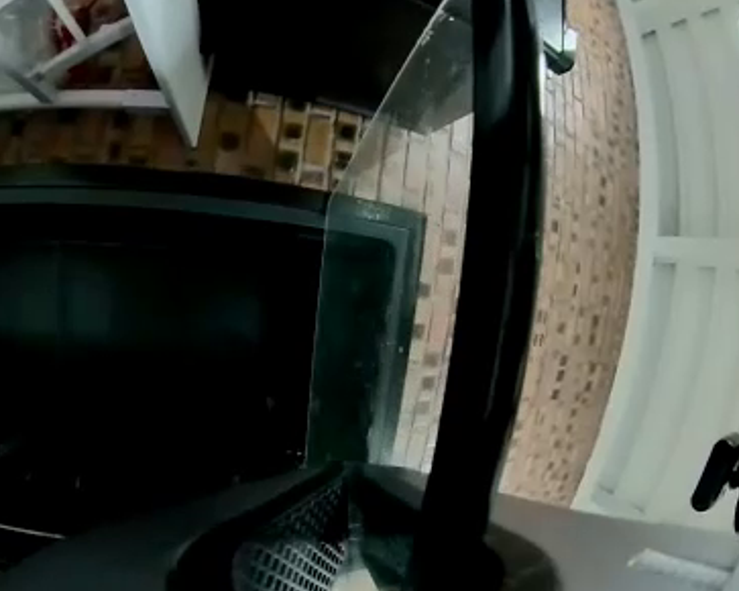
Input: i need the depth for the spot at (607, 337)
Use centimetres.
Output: 109.4 centimetres
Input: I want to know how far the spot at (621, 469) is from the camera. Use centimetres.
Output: 132.2 centimetres
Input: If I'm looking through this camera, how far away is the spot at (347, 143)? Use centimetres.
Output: 62.3 centimetres
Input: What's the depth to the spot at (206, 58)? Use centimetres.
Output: 40.8 centimetres
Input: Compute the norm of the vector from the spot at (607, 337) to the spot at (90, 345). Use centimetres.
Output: 161.8 centimetres
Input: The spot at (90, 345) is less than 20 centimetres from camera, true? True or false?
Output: false
